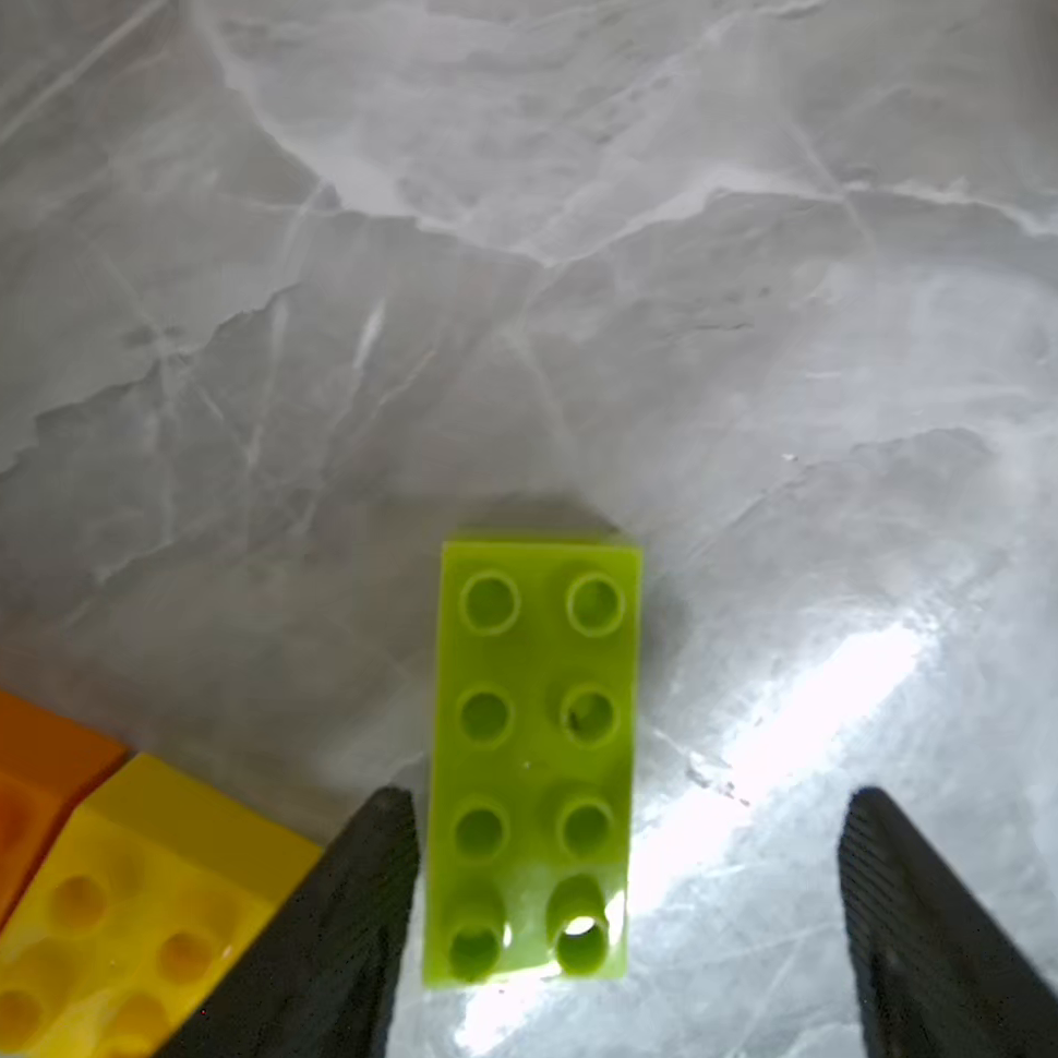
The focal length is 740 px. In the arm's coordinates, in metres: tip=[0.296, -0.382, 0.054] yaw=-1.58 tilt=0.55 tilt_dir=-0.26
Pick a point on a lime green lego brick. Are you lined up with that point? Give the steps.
Lime green lego brick: at (536, 758)
Going straight down, the gripper lands at: (609, 776)
Gap right in the picture ≈ -0.011 m
Gap up in the picture ≈ 0.003 m
Picture right, in the arm's axes = (cos(yaw), sin(yaw)) = (cos(-1.58), sin(-1.58)) = (-0.009, -1.000)
Picture up, in the arm's axes = (-sin(yaw), cos(yaw)) = (1.000, -0.009)
Move = gap right × picture right + gap up × picture up = -0.011 × (-0.009, -1.000) + 0.003 × (1.000, -0.009) = (0.003, 0.011) m
Target = tip + move = (0.296, -0.382) + (0.003, 0.011) = (0.299, -0.371) m
Length of the move = √(0.003² + 0.011²) = 0.011 m
Lined up (within 0.02 m)? 0.011 < 0.02, so yes
